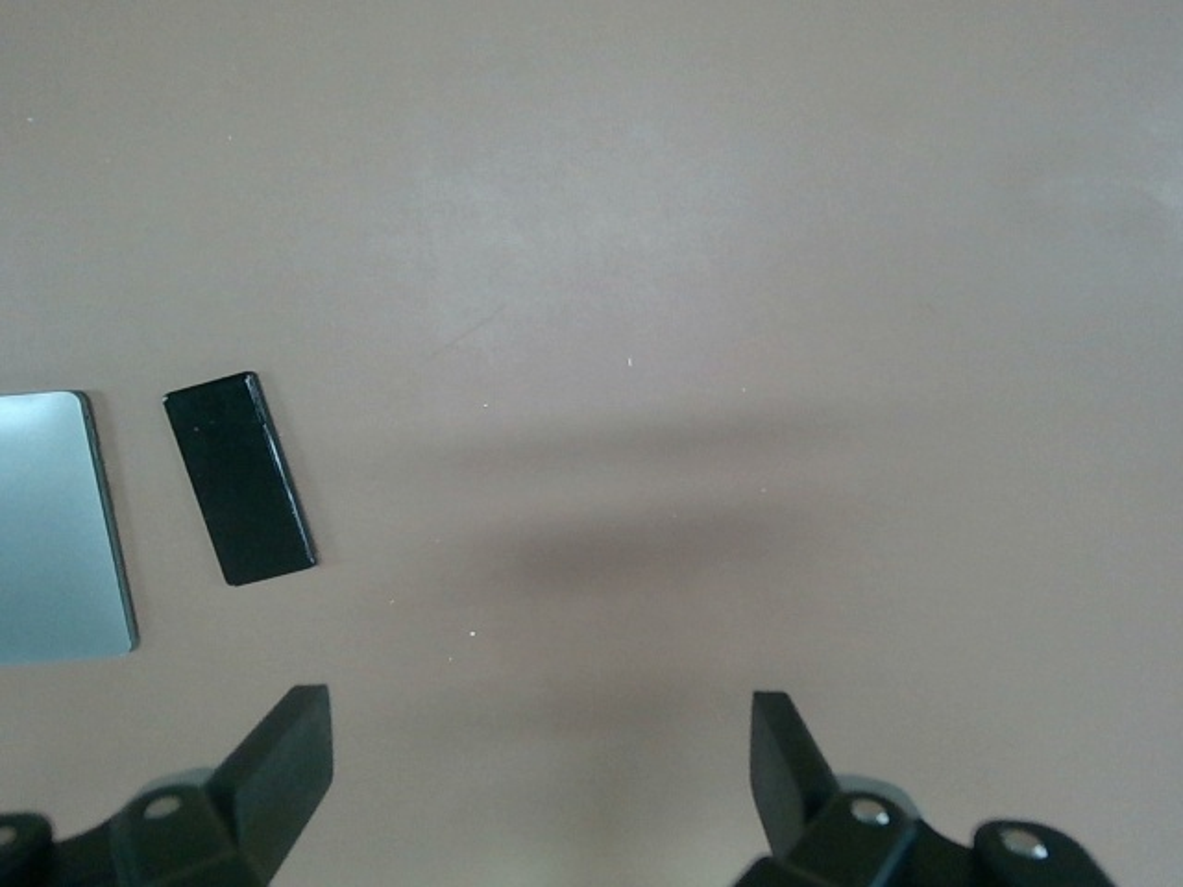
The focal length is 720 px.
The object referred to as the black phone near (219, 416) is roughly 0.157m long.
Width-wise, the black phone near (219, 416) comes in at 0.075m.
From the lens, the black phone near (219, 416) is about 0.543m away.
